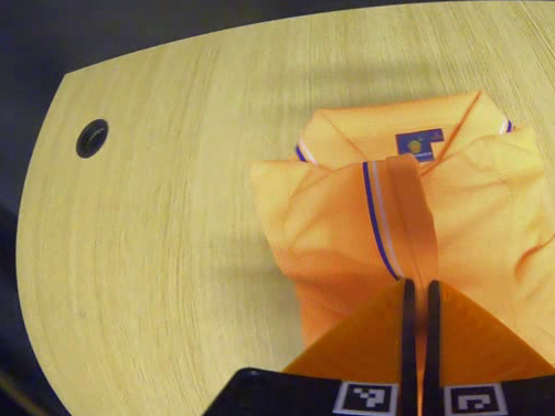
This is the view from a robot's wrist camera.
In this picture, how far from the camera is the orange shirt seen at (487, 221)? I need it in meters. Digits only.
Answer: 0.225
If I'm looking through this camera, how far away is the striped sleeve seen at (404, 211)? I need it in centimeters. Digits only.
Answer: 18.0
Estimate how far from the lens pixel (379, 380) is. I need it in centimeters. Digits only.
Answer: 8.8
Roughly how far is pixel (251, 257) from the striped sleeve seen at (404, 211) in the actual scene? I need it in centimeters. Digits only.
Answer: 15.5
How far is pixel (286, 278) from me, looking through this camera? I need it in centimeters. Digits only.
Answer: 28.1
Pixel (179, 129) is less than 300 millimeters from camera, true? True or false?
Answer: False
